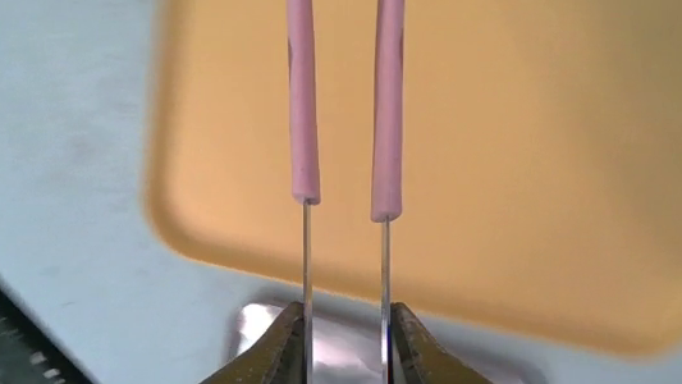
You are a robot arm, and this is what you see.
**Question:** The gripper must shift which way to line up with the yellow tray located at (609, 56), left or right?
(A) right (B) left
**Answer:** A

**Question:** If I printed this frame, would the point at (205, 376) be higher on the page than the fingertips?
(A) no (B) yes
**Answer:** A

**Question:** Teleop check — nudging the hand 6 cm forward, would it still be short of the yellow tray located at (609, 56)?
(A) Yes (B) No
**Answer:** A

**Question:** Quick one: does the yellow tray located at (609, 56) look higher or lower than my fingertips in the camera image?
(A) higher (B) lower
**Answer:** A

